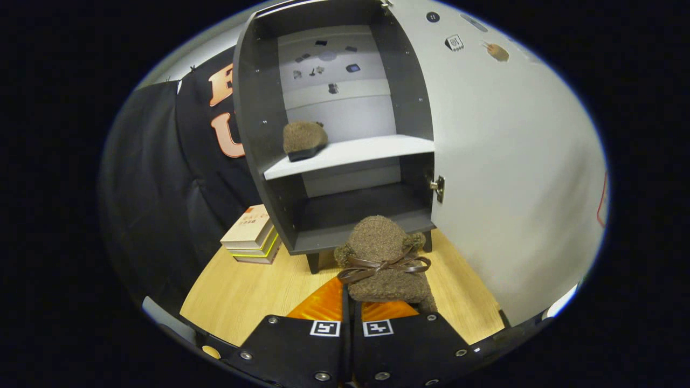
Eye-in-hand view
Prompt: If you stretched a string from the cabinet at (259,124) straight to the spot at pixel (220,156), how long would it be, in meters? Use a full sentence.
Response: The segment joining the cabinet at (259,124) and the spot at pixel (220,156) has a length of 0.620m.

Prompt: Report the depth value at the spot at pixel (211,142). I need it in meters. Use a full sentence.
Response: In camera coordinates, the spot at pixel (211,142) has a depth of 0.633m.

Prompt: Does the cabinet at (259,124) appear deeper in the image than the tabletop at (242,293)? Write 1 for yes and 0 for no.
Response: 0

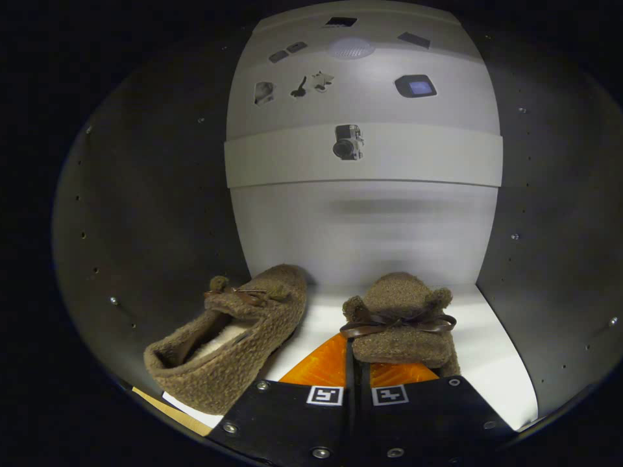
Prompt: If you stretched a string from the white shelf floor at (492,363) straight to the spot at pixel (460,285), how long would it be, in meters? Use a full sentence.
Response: The segment joining the white shelf floor at (492,363) and the spot at pixel (460,285) has a length of 0.146m.

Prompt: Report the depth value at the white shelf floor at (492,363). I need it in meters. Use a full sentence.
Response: In camera coordinates, the white shelf floor at (492,363) has a depth of 0.102m.

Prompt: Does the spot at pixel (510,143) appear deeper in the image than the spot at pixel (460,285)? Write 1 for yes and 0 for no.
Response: 0

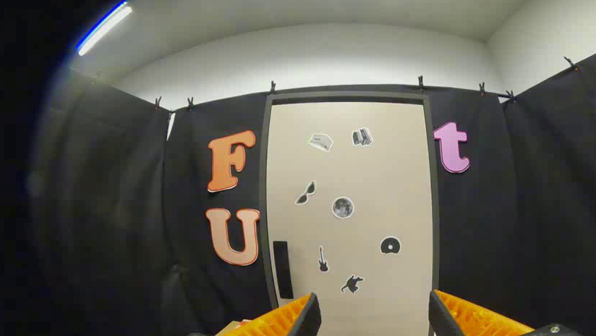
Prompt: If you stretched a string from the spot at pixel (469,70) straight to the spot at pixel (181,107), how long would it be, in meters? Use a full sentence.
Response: The segment joining the spot at pixel (469,70) and the spot at pixel (181,107) has a length of 1.908m.

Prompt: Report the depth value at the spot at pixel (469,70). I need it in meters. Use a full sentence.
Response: In camera coordinates, the spot at pixel (469,70) has a depth of 1.122m.

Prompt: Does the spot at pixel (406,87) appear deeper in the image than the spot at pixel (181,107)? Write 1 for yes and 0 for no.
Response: 0

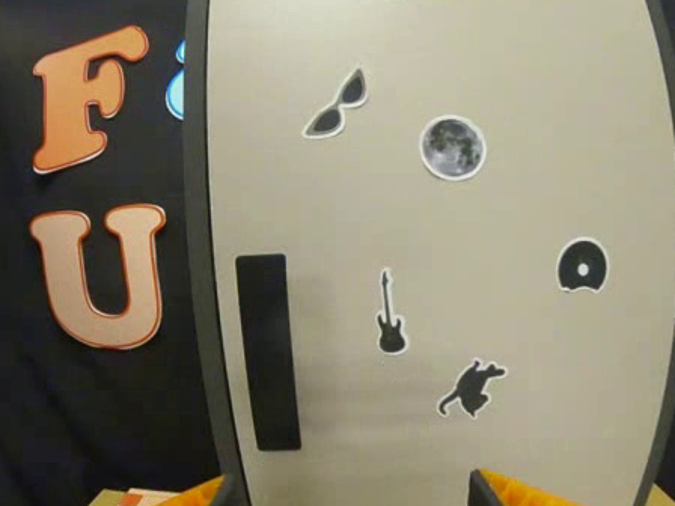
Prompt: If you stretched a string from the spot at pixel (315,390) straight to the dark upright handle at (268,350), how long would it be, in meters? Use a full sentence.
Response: The segment joining the spot at pixel (315,390) and the dark upright handle at (268,350) has a length of 0.044m.

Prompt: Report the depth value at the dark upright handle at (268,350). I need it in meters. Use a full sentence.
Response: In camera coordinates, the dark upright handle at (268,350) has a depth of 0.307m.

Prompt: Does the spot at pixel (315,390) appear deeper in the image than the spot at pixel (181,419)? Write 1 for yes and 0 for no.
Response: 0

